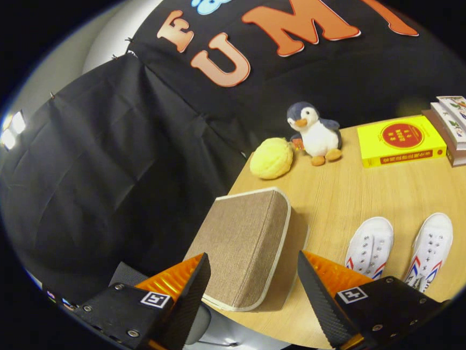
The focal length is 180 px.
Q: is the yellow ball less than 2.8 inches across
Yes or no?
A: no
Q: With the camera as the reference point, is the box at 245,246 farther or closer than the yellow ball?
A: closer
Q: Going from the penguin at 315,133 to the box at 245,246, what are the camera-frame left/right, up/down and forward/back distances? Measure in inches.
A: left: 8.5 inches / down: 11.9 inches / back: 9.5 inches
